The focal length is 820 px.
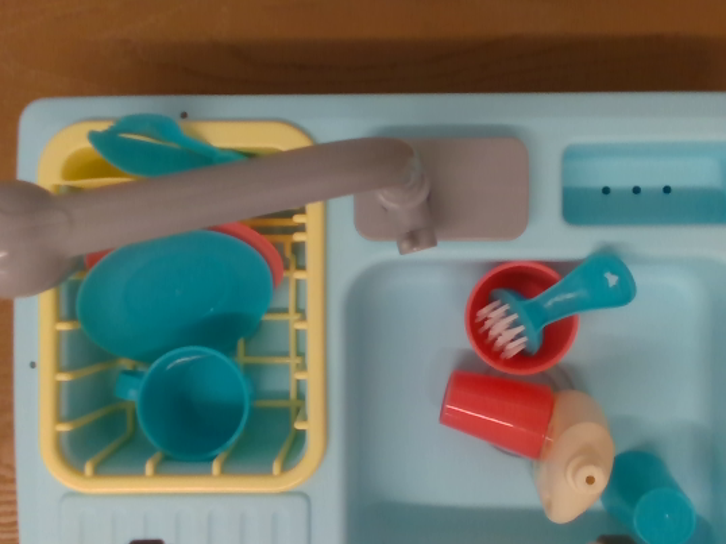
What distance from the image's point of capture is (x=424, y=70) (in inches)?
20.05

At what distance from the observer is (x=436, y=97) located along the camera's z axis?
0.405 metres

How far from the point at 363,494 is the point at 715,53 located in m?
0.335

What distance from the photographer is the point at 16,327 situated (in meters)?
0.425

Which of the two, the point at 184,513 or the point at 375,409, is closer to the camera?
the point at 184,513

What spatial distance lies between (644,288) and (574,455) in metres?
0.121

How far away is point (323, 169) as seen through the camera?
253 mm

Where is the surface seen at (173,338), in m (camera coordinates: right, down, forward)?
(-0.102, 0.036, 0.447)

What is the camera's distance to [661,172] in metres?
0.438

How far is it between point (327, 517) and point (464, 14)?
30.7 centimetres

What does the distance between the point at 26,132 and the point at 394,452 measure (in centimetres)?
26.1

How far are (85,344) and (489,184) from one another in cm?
22.4

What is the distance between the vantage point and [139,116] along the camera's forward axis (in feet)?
1.278

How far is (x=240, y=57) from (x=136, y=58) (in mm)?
66

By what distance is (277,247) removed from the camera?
45.0cm

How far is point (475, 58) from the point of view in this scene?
1.664ft

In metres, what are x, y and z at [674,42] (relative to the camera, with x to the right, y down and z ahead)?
(0.188, -0.139, 0.499)

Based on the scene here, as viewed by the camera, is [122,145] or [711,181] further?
[711,181]

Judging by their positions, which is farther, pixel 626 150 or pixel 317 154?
pixel 626 150

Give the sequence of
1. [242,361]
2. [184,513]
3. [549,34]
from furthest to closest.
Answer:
[549,34], [242,361], [184,513]

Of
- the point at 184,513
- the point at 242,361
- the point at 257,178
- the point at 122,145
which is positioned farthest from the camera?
the point at 242,361

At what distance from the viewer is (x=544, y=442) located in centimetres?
42.3

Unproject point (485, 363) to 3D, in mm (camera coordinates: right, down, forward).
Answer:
(69, 52, 462)
